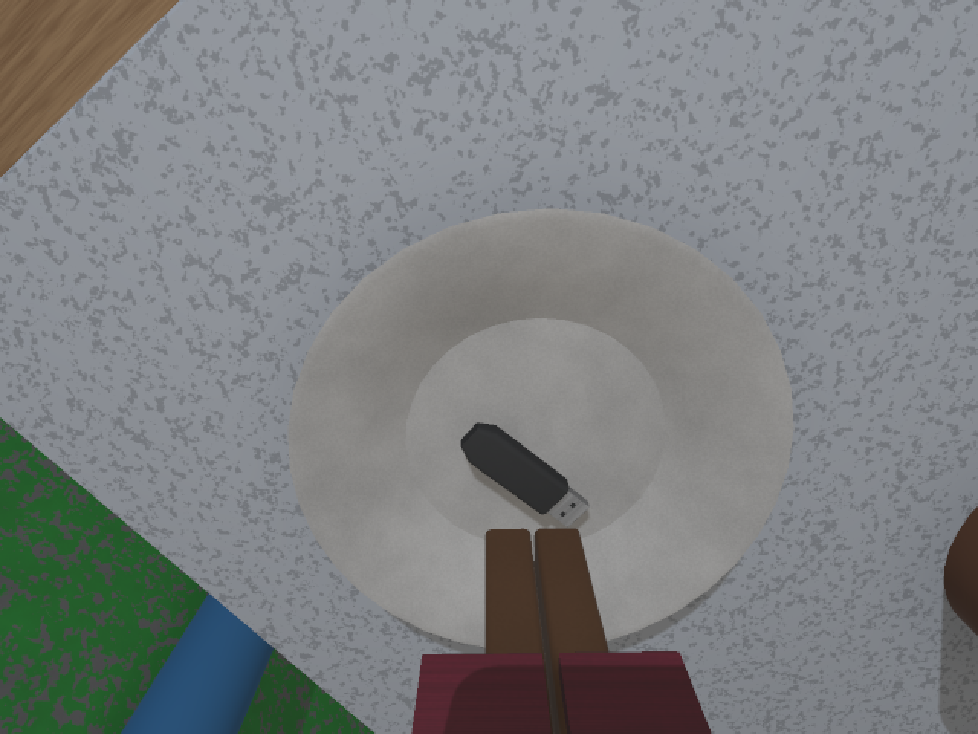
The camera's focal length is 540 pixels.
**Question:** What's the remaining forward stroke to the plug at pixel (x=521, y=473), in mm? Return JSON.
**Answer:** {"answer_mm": 54}

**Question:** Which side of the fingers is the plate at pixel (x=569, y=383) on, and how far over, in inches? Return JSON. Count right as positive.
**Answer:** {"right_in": 0.7}

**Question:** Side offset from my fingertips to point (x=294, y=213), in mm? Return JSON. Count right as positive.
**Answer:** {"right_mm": -73}

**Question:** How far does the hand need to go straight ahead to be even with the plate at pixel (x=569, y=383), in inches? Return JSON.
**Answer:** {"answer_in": 2.5}

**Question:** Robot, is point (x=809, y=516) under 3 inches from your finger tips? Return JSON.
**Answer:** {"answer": false}

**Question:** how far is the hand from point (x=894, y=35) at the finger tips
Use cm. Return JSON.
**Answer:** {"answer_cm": 18.0}

